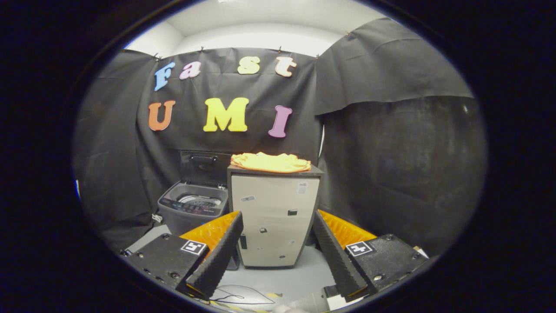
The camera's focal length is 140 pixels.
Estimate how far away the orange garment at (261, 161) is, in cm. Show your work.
Actual span ~ 34.0 cm
Endpoints: (230, 160), (311, 165)
Span in pixels = sqrt((311 - 230)**2 + (165 - 160)**2) = 81 px
Depth = focal length * actual span / span in pixels = 140 * 34.0 / 81 = 58.8 cm
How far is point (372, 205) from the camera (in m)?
0.598
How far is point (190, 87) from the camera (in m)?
0.856
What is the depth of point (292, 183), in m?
0.542
